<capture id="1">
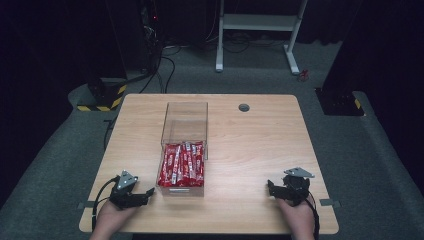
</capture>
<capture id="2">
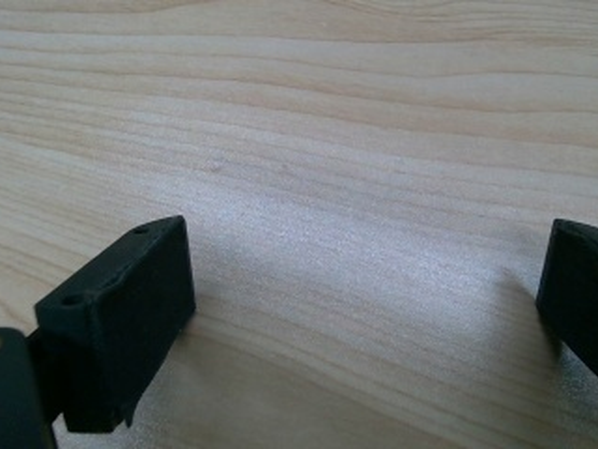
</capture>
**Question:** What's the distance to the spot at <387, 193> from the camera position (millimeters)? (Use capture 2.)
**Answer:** 113

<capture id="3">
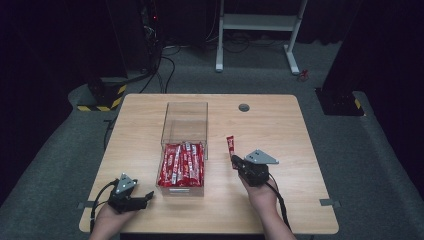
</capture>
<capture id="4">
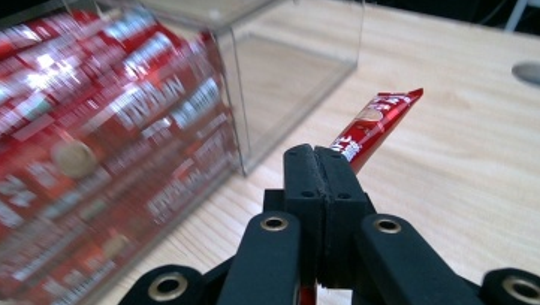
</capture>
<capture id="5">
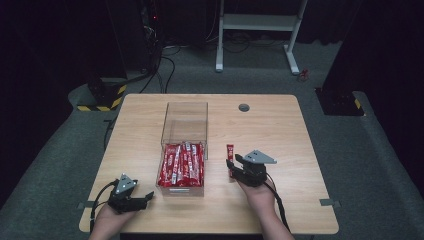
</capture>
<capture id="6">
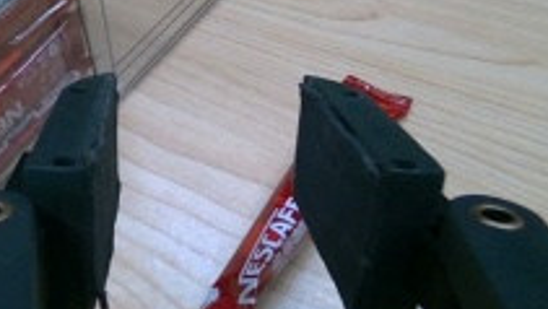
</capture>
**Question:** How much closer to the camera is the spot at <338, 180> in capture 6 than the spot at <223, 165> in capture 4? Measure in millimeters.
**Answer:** 140

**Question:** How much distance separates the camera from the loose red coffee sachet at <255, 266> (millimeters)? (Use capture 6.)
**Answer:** 168

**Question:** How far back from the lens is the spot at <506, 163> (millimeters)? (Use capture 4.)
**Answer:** 231

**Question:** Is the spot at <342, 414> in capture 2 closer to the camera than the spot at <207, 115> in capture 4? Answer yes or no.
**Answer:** yes

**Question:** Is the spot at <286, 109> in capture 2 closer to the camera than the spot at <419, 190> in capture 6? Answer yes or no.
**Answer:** no

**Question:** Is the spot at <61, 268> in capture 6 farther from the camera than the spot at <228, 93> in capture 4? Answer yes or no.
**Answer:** no

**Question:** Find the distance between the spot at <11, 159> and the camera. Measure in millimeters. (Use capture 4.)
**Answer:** 126

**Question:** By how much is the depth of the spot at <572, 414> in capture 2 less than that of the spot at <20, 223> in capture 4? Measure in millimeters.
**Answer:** 47

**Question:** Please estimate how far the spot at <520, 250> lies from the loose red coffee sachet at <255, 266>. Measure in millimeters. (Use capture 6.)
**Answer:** 105

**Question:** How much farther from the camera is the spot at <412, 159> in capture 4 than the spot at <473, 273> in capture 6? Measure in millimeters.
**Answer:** 173

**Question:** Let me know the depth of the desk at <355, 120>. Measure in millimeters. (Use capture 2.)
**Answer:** 125

